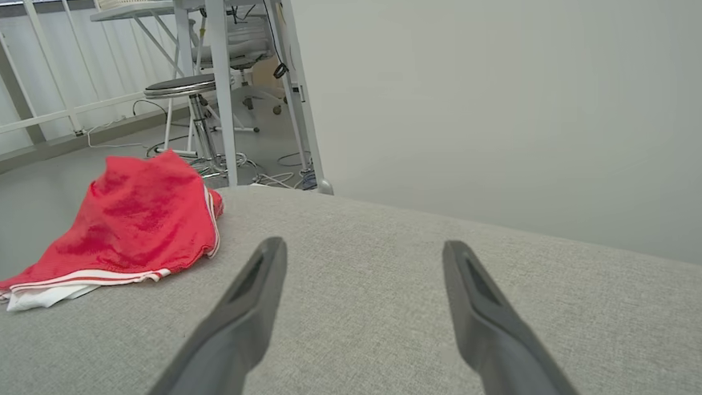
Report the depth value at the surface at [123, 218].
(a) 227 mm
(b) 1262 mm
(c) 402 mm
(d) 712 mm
(c)
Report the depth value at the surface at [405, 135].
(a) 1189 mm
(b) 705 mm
(b)
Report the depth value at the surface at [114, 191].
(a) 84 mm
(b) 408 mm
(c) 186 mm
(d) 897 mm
(b)
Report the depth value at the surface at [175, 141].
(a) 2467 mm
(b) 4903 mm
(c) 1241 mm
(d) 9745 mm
(a)
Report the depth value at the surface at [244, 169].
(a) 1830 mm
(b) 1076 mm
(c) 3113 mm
(a)
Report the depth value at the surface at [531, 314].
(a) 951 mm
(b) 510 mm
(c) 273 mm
(c)
